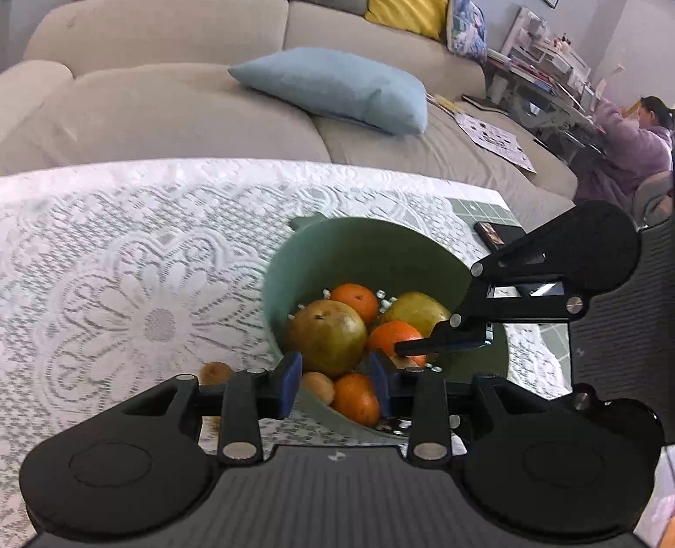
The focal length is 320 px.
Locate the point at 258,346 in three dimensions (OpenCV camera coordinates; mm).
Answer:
(-67, 61, 264)

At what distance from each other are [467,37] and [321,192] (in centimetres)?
125.8

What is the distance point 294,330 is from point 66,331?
20.8 centimetres

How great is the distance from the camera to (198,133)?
0.480m

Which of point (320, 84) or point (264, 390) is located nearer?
point (264, 390)

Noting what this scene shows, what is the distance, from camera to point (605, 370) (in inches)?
3.46

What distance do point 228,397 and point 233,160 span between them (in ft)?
1.424

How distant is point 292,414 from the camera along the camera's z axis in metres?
0.232

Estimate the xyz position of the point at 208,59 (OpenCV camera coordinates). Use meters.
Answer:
(-0.425, -0.715, 0.844)

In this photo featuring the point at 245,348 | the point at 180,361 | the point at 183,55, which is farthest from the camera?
the point at 183,55

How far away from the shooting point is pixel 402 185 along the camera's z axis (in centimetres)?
54.1

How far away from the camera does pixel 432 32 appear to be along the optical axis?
1.069 m

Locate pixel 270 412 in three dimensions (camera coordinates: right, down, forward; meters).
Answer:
(-0.023, 0.049, 0.105)

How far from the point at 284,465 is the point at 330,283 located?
0.254 meters

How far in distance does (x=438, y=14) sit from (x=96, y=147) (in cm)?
138.1

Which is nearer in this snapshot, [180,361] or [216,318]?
[180,361]

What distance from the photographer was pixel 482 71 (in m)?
1.228

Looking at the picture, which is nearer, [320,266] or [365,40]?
[320,266]

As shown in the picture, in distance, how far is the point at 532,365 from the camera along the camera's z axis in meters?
0.338

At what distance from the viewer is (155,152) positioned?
42.1 cm

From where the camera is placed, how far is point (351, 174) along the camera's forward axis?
514 mm

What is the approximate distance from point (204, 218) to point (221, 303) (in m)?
0.123

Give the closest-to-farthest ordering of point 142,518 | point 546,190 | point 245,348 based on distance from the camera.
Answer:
point 142,518 → point 245,348 → point 546,190
